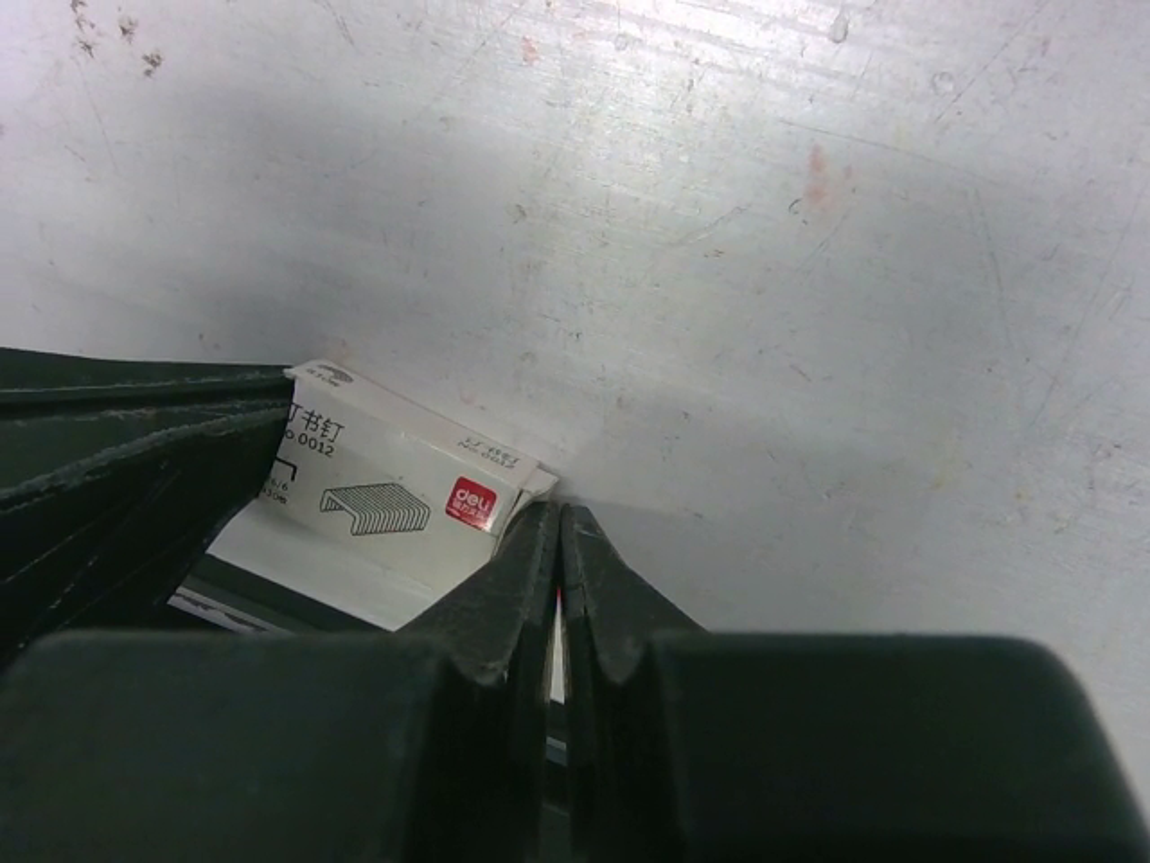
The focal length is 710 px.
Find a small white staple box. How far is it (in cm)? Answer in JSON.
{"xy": [372, 471], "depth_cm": 14.1}
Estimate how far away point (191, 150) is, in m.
0.144
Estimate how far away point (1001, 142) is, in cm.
10.7
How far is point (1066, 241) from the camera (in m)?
0.109
